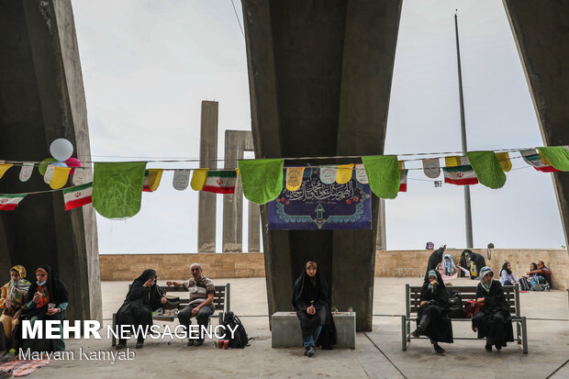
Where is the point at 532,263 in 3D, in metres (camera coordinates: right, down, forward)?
(7.44, 2.23, 14.07)

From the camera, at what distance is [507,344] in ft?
20.8

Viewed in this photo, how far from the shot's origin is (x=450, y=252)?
1855 centimetres

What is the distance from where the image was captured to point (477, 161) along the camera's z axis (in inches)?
230

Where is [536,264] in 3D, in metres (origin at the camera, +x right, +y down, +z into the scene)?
(7.51, 2.24, 14.00)

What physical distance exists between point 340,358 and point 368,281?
205 centimetres

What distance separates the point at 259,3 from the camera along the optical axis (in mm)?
6188

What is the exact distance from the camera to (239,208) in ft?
62.7

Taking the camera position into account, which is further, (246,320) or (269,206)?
(246,320)

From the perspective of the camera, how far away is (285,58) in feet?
22.6

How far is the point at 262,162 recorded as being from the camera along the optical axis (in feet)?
19.9

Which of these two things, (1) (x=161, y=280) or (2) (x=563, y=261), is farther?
(1) (x=161, y=280)

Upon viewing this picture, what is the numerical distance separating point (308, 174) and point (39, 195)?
4390mm

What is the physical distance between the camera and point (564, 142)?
670cm

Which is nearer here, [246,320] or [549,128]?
[549,128]

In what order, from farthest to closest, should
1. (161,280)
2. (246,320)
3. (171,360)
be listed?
(161,280) > (246,320) > (171,360)

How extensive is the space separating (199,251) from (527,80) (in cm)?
1434

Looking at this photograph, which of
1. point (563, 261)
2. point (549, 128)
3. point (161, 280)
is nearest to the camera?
point (549, 128)

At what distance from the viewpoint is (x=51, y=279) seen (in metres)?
6.17

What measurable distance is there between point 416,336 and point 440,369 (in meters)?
0.99

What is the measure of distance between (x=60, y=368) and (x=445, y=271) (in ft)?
49.3

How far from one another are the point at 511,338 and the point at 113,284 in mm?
13642

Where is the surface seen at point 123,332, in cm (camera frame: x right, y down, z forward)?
(-215, 191, 627)
